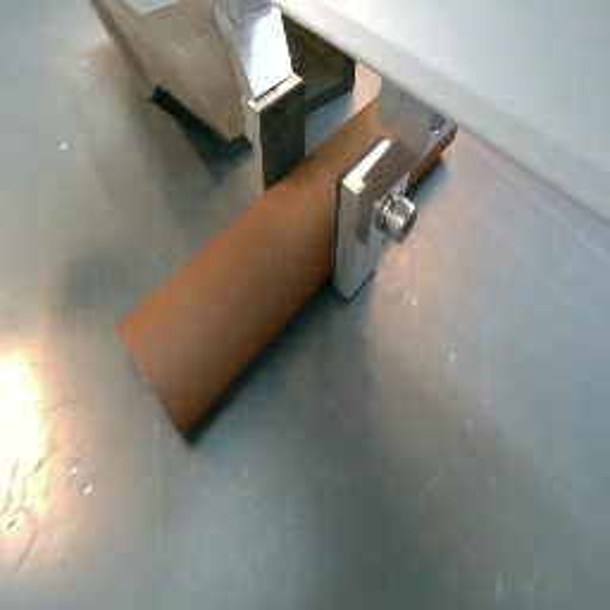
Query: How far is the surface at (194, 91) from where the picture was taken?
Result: 19.2 cm, roughly.
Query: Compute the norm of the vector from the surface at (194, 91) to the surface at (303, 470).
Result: Looks like 15.4 cm.
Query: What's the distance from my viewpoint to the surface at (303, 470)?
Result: I'd estimate 11.3 cm.
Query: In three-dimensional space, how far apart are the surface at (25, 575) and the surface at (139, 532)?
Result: That's roughly 3.1 cm.
